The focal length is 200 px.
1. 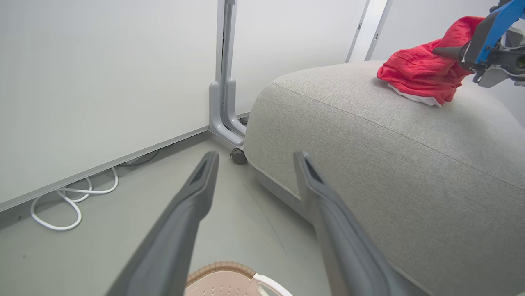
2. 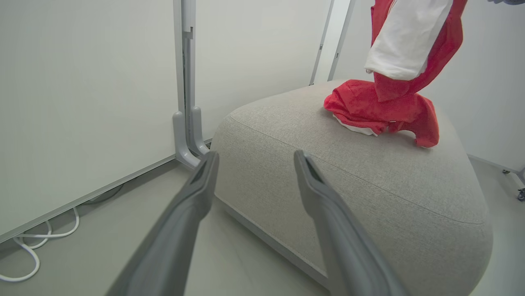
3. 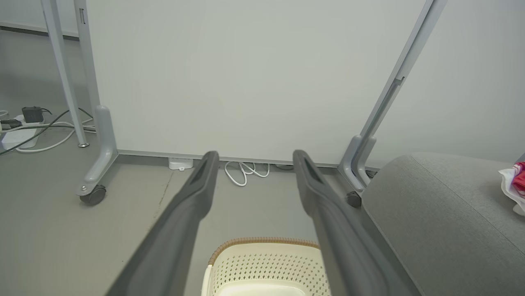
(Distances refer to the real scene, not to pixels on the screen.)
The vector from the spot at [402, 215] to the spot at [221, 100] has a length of 24.5 inches.
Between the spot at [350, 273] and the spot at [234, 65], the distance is 25.1 inches.
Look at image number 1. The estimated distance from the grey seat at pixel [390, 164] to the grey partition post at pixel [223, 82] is 22.7 inches.
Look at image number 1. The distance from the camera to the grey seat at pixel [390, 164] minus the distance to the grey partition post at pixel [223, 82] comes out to -15.8 inches.
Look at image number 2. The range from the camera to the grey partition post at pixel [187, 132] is 29.7 inches.
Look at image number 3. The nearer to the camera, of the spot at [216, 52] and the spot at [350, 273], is the spot at [350, 273].
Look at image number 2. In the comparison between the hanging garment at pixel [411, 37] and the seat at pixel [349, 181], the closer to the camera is the hanging garment.
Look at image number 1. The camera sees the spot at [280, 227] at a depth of 20.6 inches.
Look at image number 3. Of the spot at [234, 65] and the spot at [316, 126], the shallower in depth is the spot at [234, 65].
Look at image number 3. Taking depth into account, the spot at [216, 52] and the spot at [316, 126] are 17.6 inches apart.
